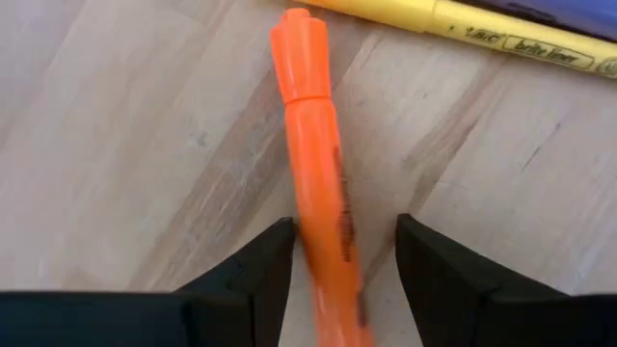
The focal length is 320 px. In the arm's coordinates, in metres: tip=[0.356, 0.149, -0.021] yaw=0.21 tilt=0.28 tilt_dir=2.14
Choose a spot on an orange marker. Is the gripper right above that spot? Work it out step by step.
Orange marker: pixel (323, 183)
Going straight down, the gripper lands at: (339, 227)
Gap right in the image ≈ -0.004 m
Gap up in the image ≈ 0.017 m
Image right, in the arm's axes = (cos(yaw), sin(yaw)) = (cos(0.21), sin(0.21)) = (0.978, 0.208)
Image up, in the arm's axes = (-sin(yaw), cos(yaw)) = (-0.208, 0.978)
Move = gap right × image right + gap up × image up = -0.004 × (0.978, 0.208) + 0.017 × (-0.208, 0.978) = (-0.007, 0.016) m
Target = tip + move = (0.356, 0.149) + (-0.007, 0.016) = (0.349, 0.165) m
Distance to move = √((-0.007)² + 0.016²) = 0.017 m
Lined up (within 0.02 m)? 0.017 < 0.02, so yes
